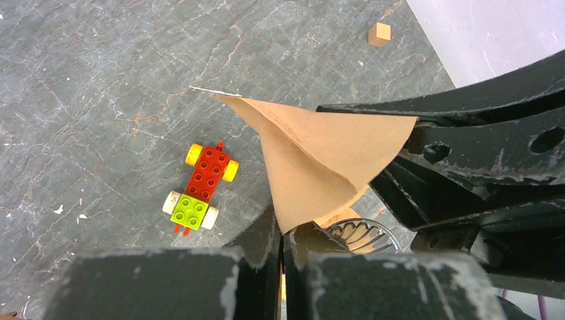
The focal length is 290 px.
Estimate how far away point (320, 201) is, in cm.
10.6
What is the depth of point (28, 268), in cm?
31.3
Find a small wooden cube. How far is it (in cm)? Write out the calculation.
Position in the image: (381, 30)
Opposite edges: (368, 32), (390, 37)
Size in pixels = sqrt((390 - 368)^2 + (37 - 32)^2) = 23 px
Actual size: about 3.5 cm
Distance = focal length * actual size / size in pixels = 290 * 3.5 / 23 = 44.1 cm
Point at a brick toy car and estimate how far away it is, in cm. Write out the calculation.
Position in the image: (193, 213)
Opposite edges: (183, 226), (222, 142)
Size in pixels = sqrt((222 - 183)^2 + (226 - 142)^2) = 93 px
Actual size: about 10.9 cm
Distance = focal length * actual size / size in pixels = 290 * 10.9 / 93 = 34.0 cm
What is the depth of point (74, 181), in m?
0.333
